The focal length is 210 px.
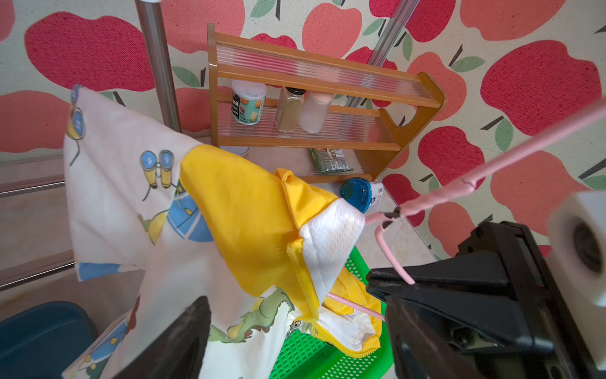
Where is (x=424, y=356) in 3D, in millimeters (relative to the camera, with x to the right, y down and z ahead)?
(41, 52, 68)

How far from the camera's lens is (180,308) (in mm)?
144

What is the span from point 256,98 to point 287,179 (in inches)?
13.10

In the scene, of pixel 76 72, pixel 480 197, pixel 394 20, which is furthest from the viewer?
pixel 394 20

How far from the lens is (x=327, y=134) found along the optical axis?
0.52 metres

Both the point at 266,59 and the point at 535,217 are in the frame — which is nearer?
the point at 266,59

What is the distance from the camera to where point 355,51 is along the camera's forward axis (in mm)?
655

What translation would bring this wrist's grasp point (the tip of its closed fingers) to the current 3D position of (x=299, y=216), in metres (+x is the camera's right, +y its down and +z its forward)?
(0.000, -0.035, 0.014)

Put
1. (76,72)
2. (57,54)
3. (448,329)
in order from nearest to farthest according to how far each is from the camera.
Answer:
(448,329) < (57,54) < (76,72)

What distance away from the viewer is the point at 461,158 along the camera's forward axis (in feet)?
1.84

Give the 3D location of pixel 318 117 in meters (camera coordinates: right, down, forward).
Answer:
(0.044, -0.141, 0.470)

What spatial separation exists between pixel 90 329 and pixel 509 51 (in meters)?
0.89

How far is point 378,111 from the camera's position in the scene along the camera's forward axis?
0.64 meters

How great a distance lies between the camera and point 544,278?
124 millimetres

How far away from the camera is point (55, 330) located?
31.9 centimetres

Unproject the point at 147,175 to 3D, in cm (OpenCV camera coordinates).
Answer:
(-11.1, -0.7, 15.5)

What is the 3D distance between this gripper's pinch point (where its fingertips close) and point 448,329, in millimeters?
92

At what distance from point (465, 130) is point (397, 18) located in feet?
1.15

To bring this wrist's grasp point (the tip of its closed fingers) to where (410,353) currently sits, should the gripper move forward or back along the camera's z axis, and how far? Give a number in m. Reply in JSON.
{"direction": "back", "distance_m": 0.017}

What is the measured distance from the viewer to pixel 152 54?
0.24 m

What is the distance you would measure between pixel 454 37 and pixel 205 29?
0.58 meters

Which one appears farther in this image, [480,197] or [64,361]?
[480,197]

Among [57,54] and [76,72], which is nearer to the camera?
[57,54]

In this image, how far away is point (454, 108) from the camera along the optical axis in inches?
21.65

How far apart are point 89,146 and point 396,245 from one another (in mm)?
645

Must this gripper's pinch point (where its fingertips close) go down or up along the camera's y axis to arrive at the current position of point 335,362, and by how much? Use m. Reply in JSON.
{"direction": "down", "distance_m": 0.250}
